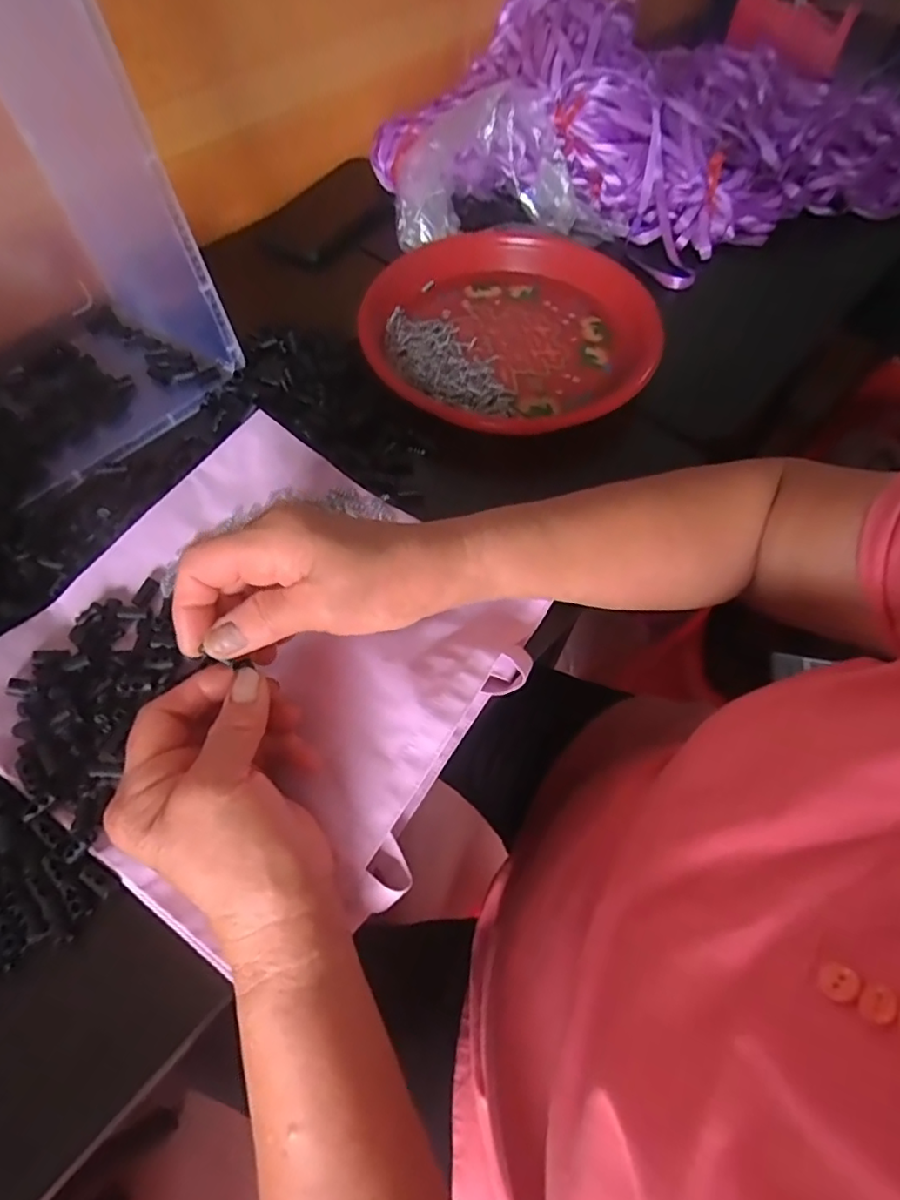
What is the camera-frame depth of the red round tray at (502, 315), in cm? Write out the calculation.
Edges: (357, 332), (664, 332)
Real size across the line of sight ≈ 26.0 cm
Size in the image = 664 − 357 = 307 px
Focal length ≈ 590 px
Distance from the camera = focal length × real size ÷ size in the image = 590 × 26.0 ÷ 307 = 50.0 cm
